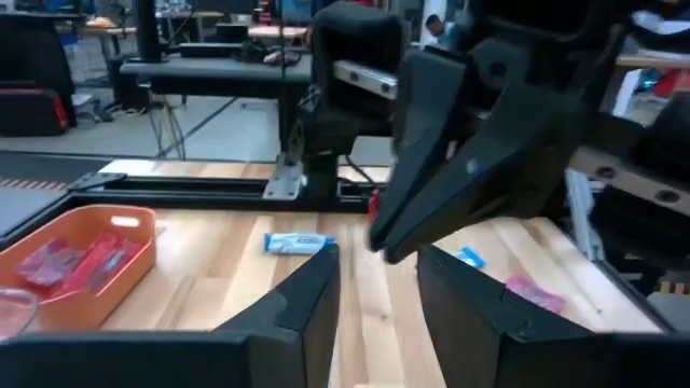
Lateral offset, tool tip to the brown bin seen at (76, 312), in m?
The left-right offset of the brown bin seen at (76, 312) with respect to the end effector is 0.243 m to the left.
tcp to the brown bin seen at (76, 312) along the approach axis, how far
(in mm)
The forward offset of the brown bin seen at (76, 312) from the gripper's fingertips along the approach axis is 146 mm.
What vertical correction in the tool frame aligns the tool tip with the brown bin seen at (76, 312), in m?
The gripper's vertical error to the brown bin seen at (76, 312), expressed in its own frame, is 0.137 m down.
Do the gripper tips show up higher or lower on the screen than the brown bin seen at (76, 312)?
In the photo, the gripper tips appear higher than the brown bin seen at (76, 312).
